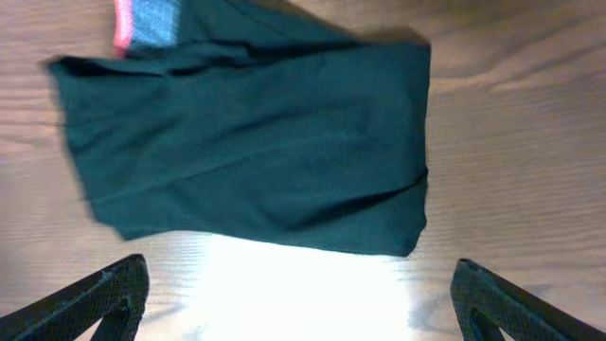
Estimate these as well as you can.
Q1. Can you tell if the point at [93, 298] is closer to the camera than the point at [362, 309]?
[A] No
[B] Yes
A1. B

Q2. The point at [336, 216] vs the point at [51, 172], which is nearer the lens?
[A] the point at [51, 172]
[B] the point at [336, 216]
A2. B

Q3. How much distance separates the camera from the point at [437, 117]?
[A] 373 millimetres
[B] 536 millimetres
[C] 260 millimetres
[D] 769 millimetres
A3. C

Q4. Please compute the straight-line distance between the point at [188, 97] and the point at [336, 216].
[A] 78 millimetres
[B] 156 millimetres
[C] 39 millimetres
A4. B

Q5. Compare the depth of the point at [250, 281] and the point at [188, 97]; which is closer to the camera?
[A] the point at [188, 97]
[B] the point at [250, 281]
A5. A

